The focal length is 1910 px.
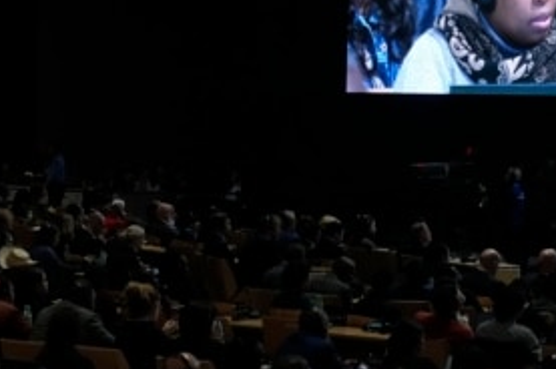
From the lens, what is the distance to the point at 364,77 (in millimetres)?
25759

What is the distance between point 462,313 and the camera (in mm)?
13656

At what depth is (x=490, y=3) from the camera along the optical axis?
23981mm

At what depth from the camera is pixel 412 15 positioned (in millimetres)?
25086

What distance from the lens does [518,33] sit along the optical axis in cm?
2377

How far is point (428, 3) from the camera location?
24.8 metres

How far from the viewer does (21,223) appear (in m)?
20.8

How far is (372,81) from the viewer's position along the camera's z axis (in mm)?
25625

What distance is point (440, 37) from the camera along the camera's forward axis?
80.9 feet
